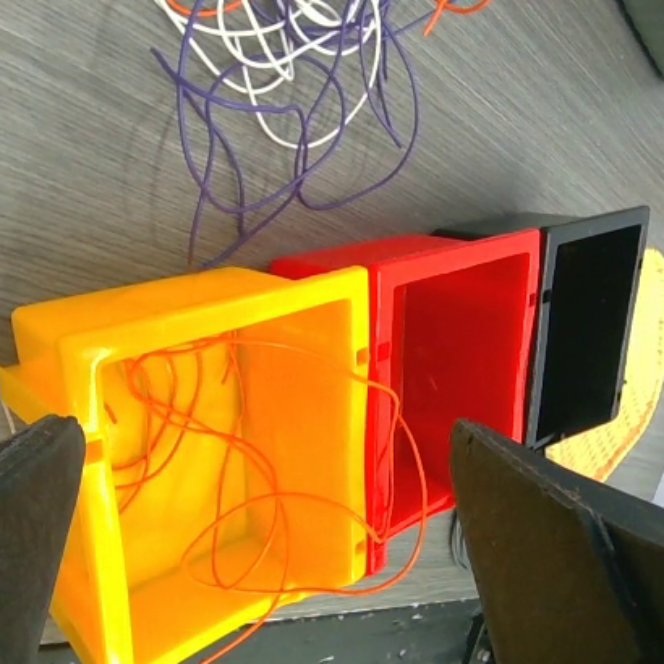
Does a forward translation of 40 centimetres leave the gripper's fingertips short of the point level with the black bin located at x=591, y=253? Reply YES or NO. NO
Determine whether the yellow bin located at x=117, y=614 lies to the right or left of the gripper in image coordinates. Left
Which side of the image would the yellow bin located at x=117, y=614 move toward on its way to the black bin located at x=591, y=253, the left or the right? Right
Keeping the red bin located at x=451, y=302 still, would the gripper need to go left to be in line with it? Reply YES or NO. NO
